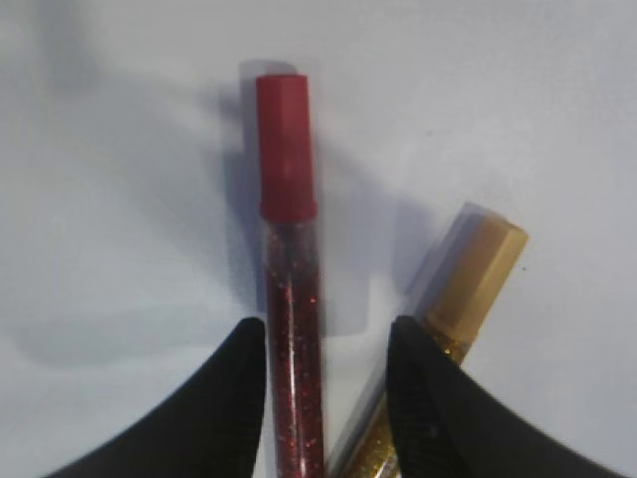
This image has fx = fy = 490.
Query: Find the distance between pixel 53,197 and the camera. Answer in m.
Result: 0.118m or so.
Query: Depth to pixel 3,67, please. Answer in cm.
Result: Approximately 10.7cm.
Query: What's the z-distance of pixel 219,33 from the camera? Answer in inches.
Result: It's about 4.3in away.
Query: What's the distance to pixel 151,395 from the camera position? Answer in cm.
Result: It's 14.0cm away.
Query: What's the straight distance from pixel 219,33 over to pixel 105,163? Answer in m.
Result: Looks like 0.041m.
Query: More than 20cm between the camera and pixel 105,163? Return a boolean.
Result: False
